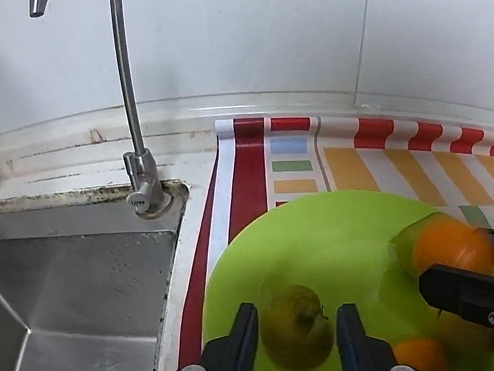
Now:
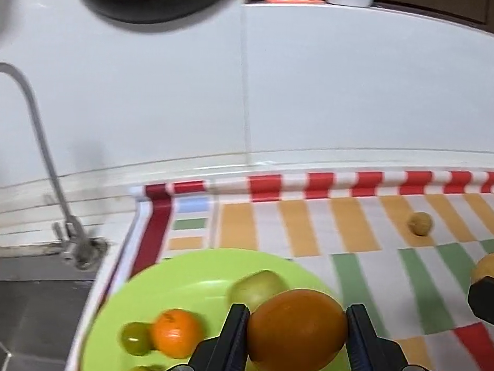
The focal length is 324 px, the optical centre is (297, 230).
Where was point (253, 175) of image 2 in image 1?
[363, 117]
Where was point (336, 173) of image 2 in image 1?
[443, 125]
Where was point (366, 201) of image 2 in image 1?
[466, 158]
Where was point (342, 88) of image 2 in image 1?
[455, 40]
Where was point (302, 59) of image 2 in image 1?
[423, 4]
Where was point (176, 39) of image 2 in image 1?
out of view
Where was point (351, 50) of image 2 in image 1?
[467, 5]
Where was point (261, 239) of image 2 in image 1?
[382, 186]
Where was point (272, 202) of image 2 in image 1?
[378, 150]
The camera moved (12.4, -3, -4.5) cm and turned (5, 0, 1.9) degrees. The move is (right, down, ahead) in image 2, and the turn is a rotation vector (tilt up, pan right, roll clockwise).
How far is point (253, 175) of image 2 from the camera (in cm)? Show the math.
In image 1: (363, 117)
Lens distortion: too large to triangulate
Estimated depth ≈ 39.7 cm
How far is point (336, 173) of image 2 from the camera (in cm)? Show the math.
In image 1: (443, 125)
Lens distortion: too large to triangulate
Estimated depth ≈ 41.0 cm
